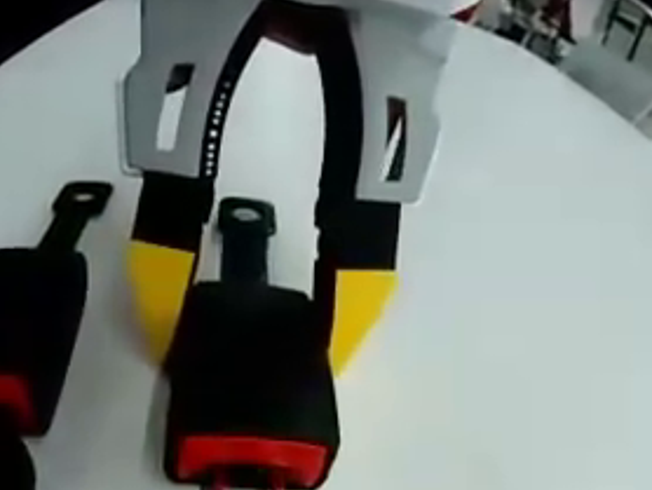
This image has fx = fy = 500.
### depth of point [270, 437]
approximately 129 millimetres

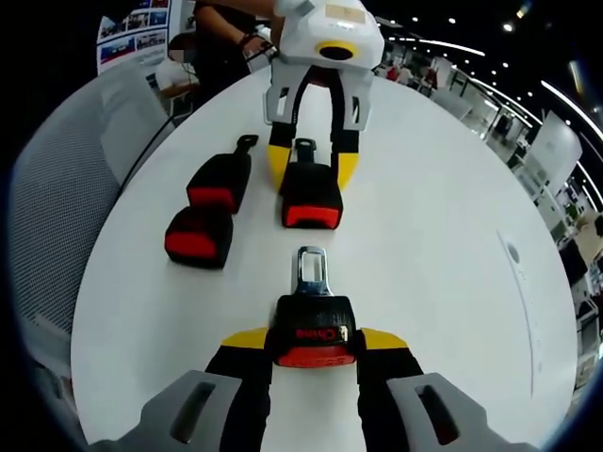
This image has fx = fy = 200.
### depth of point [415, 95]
approximately 901 millimetres

